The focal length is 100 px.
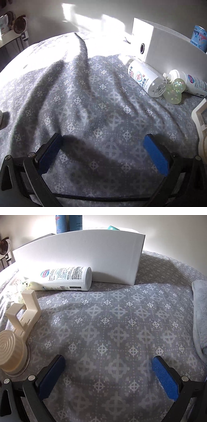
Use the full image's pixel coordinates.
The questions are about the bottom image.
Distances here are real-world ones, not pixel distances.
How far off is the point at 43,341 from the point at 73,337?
0.046 metres

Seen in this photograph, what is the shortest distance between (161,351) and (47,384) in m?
0.139

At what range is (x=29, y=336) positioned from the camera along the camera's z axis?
0.440ft

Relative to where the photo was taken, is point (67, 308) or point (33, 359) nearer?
point (33, 359)

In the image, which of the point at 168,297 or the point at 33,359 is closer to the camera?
the point at 33,359

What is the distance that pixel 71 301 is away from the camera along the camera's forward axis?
179 mm

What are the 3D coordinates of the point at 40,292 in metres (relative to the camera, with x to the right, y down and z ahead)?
(-0.147, -0.063, 0.205)

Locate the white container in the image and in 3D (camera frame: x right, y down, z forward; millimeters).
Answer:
(90, 256), at (-24, -115, 168)

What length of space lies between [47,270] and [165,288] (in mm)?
269

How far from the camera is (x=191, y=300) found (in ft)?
0.621

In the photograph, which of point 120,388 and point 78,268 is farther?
point 78,268

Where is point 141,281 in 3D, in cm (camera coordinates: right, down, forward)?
(8.9, -8.8, 22.1)

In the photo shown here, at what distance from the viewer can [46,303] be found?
0.178 m

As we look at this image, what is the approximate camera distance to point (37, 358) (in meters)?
0.115

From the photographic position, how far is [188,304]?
7.12 inches

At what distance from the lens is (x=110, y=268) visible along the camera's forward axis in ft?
0.608

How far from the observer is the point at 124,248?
147 millimetres

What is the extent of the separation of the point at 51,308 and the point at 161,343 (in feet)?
0.618
